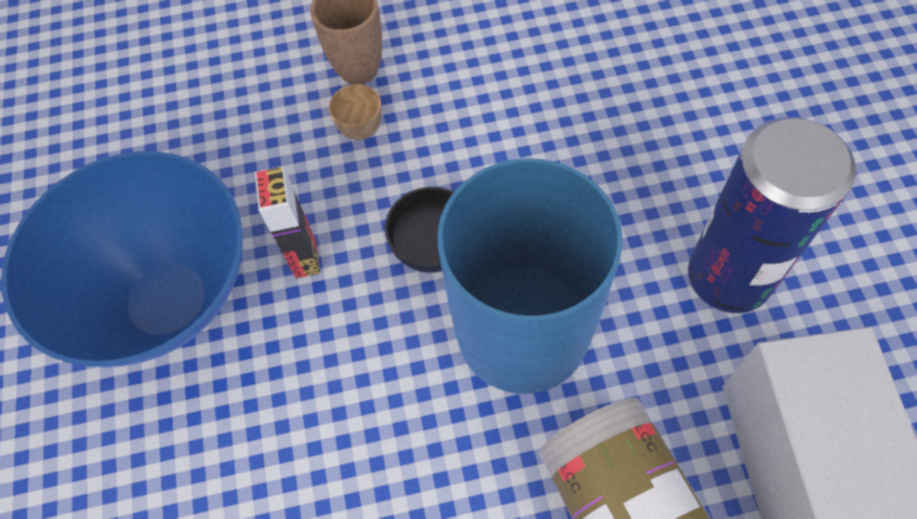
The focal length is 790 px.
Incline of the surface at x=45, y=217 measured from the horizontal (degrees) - 71 degrees
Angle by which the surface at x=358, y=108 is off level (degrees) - 0 degrees
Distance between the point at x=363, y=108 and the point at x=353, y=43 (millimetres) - 51mm
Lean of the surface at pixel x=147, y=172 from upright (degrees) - 23 degrees
